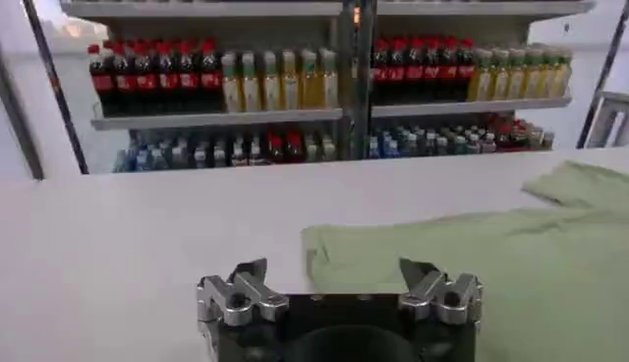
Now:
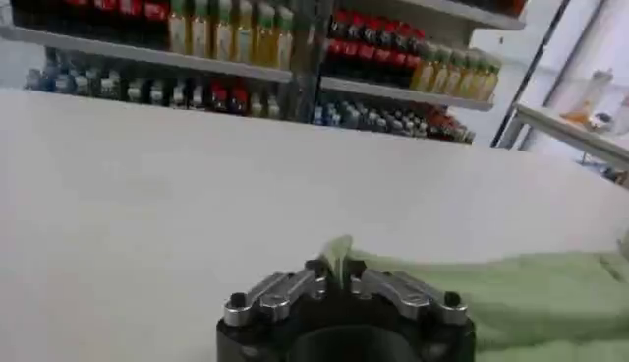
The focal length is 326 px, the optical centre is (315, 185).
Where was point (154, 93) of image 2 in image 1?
[217, 153]
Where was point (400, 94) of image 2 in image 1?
[457, 108]
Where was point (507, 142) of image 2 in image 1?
[599, 137]
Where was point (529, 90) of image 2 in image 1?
[615, 73]
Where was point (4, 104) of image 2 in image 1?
[89, 190]
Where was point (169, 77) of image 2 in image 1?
[228, 135]
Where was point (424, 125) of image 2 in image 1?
[490, 135]
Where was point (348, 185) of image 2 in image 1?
[414, 221]
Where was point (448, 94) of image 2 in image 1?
[513, 98]
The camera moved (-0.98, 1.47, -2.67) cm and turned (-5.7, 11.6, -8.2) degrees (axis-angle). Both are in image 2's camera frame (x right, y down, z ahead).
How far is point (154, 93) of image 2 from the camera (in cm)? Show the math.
In image 1: (217, 153)
Lens distortion: small
Without the rotation = (217, 153) rotated by (5.7, -11.6, 8.2) degrees = (146, 95)
Parallax in x = 146 - 154 = -8 px, too small to triangulate
Depth by eye ≈ 116.5 cm
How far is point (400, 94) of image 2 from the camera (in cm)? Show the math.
In image 1: (457, 108)
Lens distortion: small
Without the rotation = (457, 108) rotated by (5.7, -11.6, 8.2) degrees = (398, 95)
Parallax in x = 398 - 400 = -2 px, too small to triangulate
Depth by eye ≈ 138.5 cm
